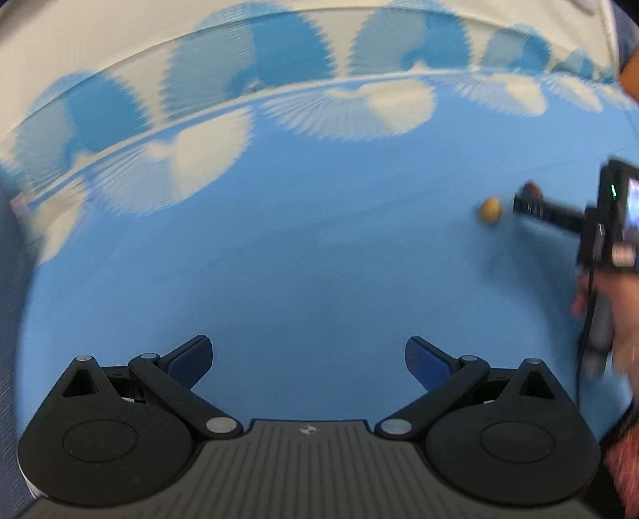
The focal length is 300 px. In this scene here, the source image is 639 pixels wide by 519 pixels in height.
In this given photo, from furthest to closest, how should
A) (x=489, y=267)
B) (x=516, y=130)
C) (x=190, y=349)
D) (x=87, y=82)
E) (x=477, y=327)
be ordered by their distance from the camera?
(x=516, y=130)
(x=87, y=82)
(x=489, y=267)
(x=477, y=327)
(x=190, y=349)

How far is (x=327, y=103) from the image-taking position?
408 mm

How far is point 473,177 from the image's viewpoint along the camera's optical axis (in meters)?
0.314

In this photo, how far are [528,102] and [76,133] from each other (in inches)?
31.67

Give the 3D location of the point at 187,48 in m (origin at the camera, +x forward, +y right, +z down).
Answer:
(0.317, -0.180, -0.316)

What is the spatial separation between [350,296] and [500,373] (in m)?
0.184

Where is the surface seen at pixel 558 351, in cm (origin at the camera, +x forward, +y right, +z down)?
(20.3, 23.8, 8.3)

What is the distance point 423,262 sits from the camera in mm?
270

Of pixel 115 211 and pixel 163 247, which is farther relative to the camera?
pixel 115 211

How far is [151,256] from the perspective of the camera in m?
0.314

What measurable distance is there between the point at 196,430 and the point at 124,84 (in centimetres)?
47.6

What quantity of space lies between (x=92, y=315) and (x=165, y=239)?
135 mm

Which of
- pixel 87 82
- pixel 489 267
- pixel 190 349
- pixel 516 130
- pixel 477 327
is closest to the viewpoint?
pixel 190 349

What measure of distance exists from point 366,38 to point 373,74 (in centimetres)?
7.0

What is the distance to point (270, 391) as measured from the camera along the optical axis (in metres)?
0.229

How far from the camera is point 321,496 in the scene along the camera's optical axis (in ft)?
0.133

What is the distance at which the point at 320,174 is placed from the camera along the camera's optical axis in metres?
0.339

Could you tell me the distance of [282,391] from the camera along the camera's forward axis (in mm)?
229

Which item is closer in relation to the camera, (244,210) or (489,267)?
(489,267)

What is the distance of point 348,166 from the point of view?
0.341 meters

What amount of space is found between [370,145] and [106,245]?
0.376 m

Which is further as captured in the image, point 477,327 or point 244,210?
point 244,210

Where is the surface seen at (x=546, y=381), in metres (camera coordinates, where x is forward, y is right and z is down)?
(0.067, 0.075, 0.037)
